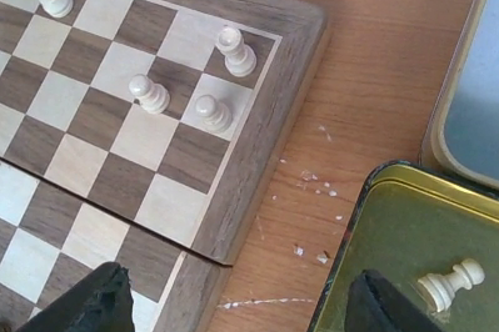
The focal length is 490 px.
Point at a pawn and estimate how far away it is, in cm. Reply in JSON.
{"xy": [439, 286], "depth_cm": 22.0}
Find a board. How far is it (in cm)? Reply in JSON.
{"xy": [28, 85], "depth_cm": 29.1}
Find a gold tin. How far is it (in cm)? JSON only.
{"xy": [419, 220], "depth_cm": 24.2}
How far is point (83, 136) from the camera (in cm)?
27.3
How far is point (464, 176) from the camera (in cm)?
19.6
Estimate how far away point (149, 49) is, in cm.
27.9
